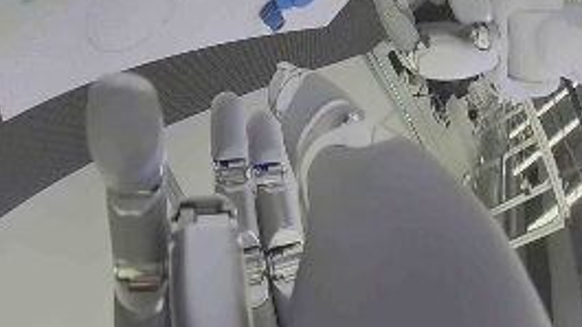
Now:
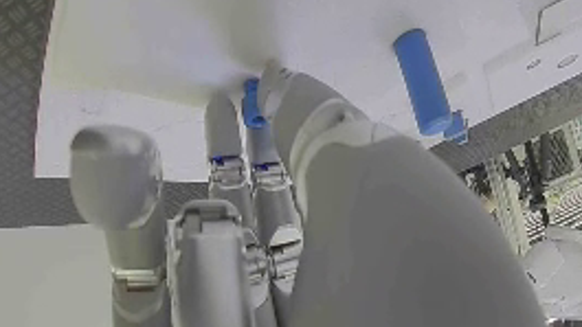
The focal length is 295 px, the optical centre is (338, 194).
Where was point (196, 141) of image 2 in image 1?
out of view
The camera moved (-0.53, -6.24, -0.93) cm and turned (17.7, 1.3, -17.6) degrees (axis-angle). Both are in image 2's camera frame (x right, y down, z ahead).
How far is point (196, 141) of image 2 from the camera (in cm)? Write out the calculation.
Same point in image 1: out of view, so can't triangulate
Depth: about 17.5 cm
